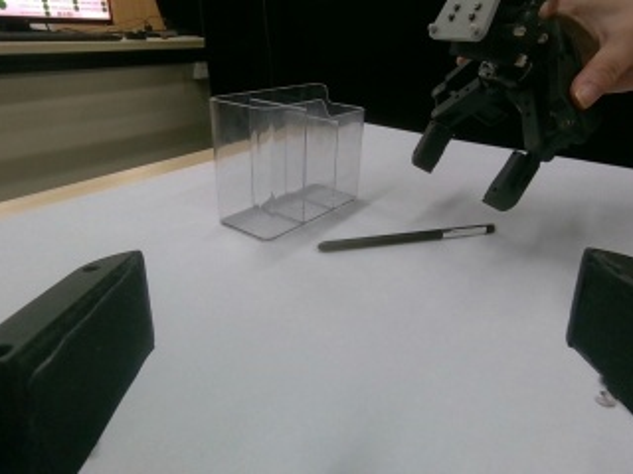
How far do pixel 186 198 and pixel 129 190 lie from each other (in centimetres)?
6.2

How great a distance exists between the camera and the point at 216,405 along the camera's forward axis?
18.8 cm

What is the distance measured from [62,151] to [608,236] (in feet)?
5.036

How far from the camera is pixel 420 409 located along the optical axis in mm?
190

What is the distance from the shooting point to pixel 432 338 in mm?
234

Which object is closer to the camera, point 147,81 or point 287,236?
point 287,236

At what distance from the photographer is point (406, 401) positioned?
0.194 m

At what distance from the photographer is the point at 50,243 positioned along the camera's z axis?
0.316m

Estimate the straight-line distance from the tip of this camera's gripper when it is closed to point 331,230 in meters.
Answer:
0.241

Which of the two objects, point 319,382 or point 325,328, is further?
point 325,328

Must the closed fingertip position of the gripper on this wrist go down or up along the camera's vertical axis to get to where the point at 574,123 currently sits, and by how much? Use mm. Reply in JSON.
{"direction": "up", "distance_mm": 78}

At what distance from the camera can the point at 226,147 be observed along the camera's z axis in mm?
318

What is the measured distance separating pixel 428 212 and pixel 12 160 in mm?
1393

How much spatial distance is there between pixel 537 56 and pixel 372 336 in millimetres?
215

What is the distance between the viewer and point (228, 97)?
327 mm

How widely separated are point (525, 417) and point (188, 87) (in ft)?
5.848

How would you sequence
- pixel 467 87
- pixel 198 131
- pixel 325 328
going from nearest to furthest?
pixel 325 328
pixel 467 87
pixel 198 131

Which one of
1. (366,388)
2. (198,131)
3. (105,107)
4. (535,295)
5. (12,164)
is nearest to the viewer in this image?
(366,388)

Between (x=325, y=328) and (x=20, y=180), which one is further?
(x=20, y=180)

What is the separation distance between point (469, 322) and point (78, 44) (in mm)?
1415

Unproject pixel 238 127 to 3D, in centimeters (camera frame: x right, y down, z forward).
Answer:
(-5.6, -7.8, 30.7)

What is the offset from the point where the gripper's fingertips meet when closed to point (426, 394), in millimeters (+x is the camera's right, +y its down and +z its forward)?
(41, 65, 85)

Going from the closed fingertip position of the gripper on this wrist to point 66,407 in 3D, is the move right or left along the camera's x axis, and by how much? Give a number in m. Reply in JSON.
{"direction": "left", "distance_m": 0.046}

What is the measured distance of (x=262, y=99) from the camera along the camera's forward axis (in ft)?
1.165

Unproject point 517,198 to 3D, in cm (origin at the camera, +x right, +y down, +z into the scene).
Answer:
(13.6, -2.6, 29.1)

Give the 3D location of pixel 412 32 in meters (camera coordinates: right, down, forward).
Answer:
(0.210, -0.449, 0.939)

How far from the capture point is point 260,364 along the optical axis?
0.697 ft
